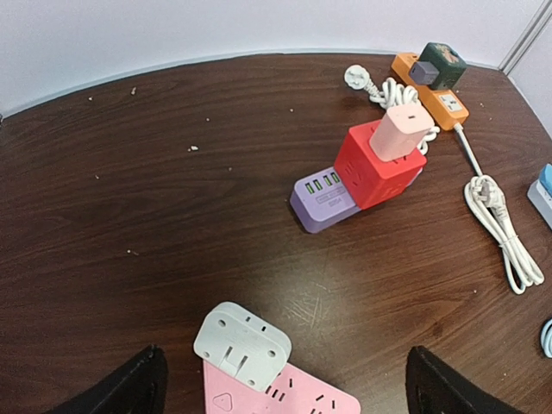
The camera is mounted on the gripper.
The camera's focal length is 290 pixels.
> Which side of the red cube adapter at column 373, row 181, right or left from the camera's view, is nearer to the white adapter at column 247, row 348 for a hand to reach in?
Left
> Which direction should a lid resting on the white adapter at column 247, row 348 be shifted in the image to cover the red cube adapter at column 373, row 181 instead, left or right?
Right
> If a sonar at the camera pinged, whose echo would come back first, the white adapter at column 247, row 348 or the purple power strip at column 321, row 200?
The white adapter
> Suppose a cable pulls the white adapter at column 247, row 348 and the purple power strip at column 321, row 200 toward the lens at the same speed. Does the purple power strip at column 321, row 200 arrive first?
No
